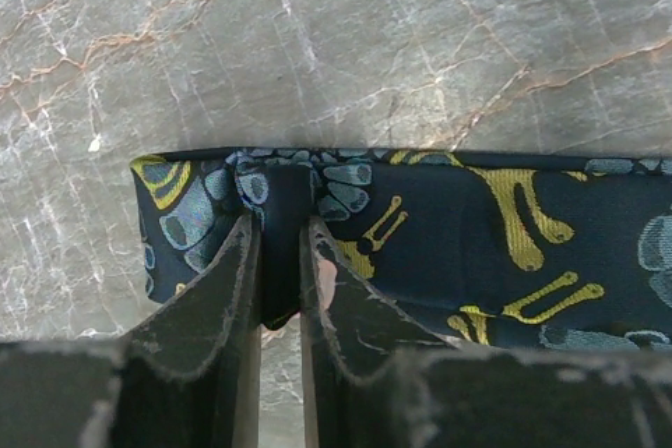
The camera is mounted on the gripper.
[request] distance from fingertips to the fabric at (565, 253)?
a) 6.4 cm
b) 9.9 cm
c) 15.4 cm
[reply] a)
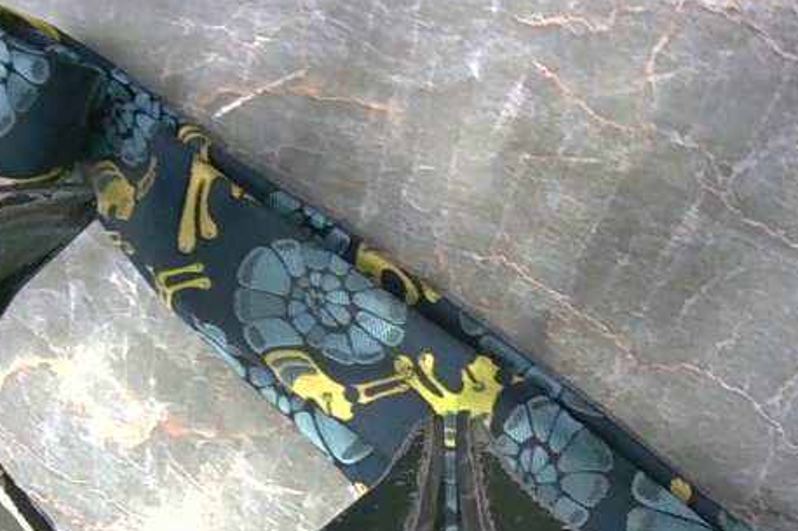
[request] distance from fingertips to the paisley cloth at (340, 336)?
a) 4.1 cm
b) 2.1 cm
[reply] a)
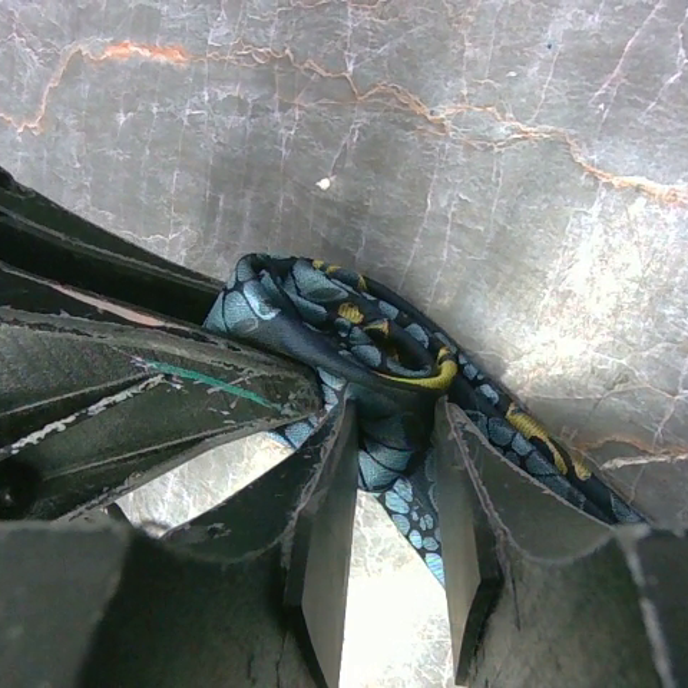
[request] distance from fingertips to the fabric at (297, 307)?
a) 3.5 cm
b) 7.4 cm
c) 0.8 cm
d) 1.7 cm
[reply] a)
